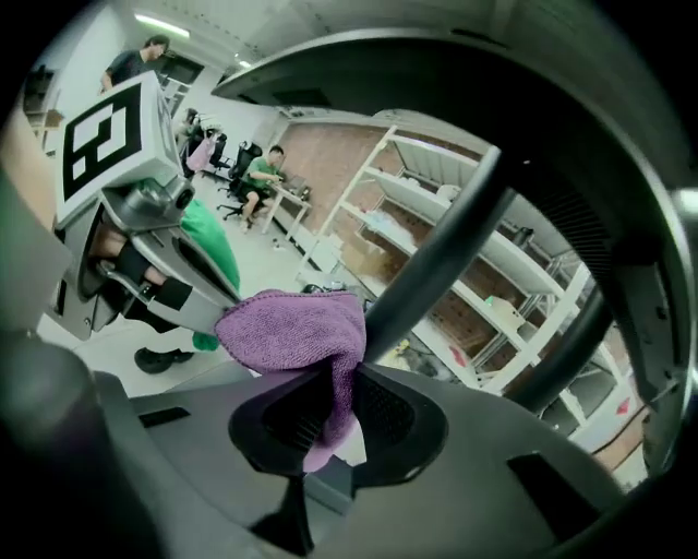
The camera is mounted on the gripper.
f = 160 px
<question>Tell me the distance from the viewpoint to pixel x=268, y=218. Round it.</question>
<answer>Around 230cm.</answer>
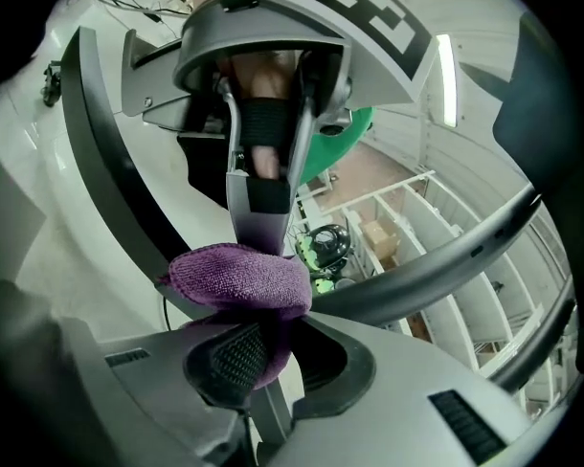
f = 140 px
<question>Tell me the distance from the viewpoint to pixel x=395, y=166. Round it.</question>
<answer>Around 261cm.</answer>
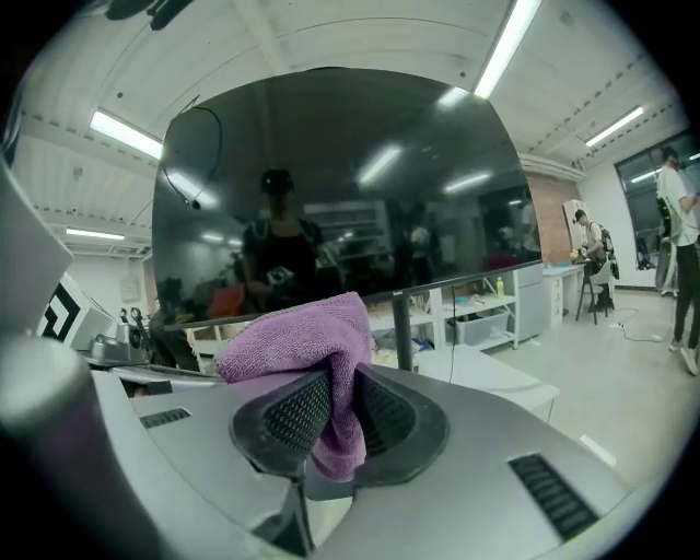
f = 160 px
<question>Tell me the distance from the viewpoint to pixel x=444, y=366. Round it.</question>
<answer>Around 102cm.</answer>
